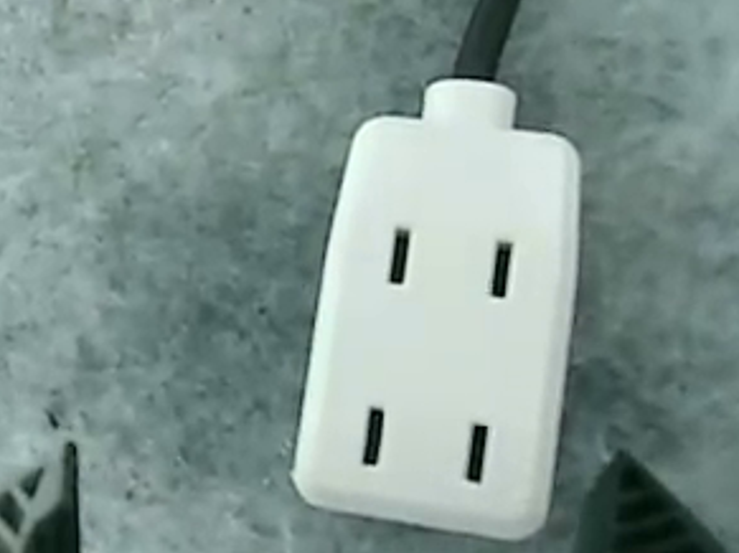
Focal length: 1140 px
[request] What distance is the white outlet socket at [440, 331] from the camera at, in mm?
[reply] 136 millimeters
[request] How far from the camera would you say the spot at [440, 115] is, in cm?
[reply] 14.7 centimeters
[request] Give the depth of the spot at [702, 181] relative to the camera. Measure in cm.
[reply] 15.7 centimeters
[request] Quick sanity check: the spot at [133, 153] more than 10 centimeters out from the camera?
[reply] Yes
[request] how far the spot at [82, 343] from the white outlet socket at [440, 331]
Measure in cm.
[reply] 5.5 centimeters
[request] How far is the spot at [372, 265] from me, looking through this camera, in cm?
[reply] 13.8 centimeters
